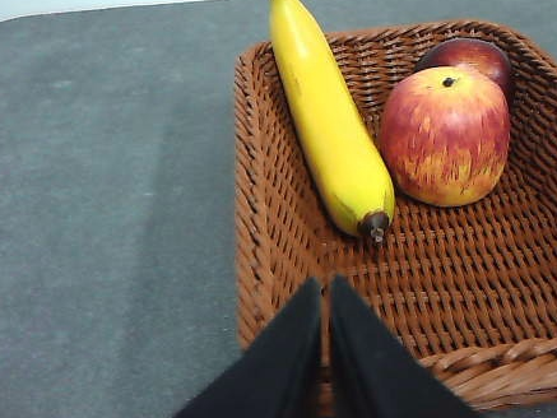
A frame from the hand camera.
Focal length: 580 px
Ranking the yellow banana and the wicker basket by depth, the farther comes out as the yellow banana.
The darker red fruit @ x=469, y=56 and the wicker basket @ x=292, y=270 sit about 7 inches from each other.
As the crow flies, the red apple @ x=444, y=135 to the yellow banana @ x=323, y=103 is 3 inches.
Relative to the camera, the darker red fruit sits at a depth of 14 inches.
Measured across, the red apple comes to 3 inches.
